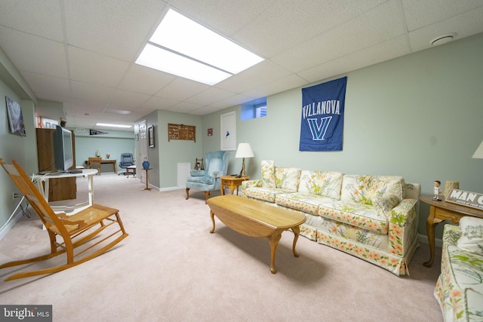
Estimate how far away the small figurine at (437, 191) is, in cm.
164.3
